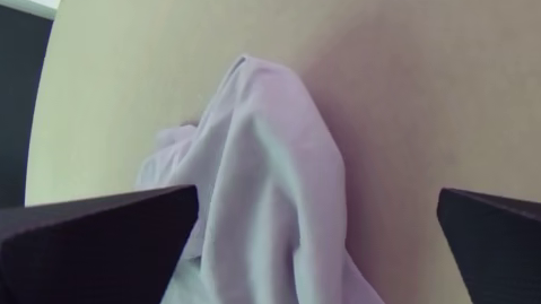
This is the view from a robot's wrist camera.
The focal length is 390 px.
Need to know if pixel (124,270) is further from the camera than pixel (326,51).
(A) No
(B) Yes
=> (A) No
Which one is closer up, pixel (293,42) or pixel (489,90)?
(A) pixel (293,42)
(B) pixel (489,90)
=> (B) pixel (489,90)
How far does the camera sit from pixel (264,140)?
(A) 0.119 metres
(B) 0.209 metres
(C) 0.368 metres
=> (B) 0.209 metres
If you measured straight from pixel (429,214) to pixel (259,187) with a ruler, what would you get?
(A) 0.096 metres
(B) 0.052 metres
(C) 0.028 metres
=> (A) 0.096 metres
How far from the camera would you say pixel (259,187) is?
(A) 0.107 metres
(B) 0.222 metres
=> (B) 0.222 metres
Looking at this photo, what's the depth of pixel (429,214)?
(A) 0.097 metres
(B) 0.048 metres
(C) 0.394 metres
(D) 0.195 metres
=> (D) 0.195 metres
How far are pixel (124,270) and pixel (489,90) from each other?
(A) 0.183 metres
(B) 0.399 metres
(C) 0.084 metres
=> (A) 0.183 metres
